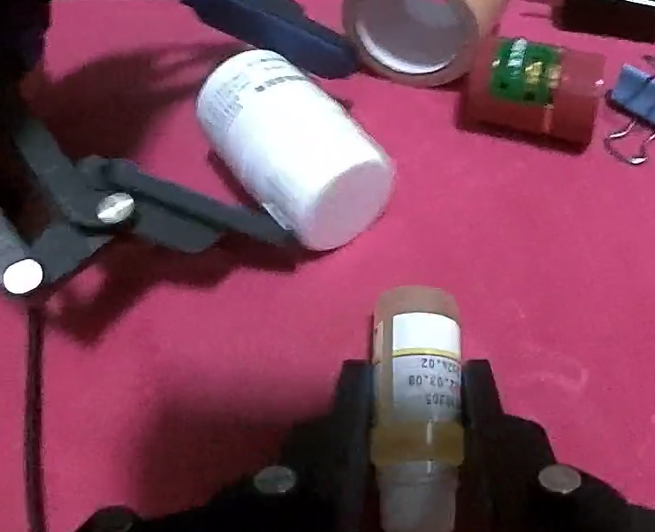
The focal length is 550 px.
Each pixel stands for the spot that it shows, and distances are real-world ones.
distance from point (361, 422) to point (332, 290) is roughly 5.6 cm
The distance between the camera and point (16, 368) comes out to 15.6 cm.
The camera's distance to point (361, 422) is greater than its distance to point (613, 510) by 3.2 cm.
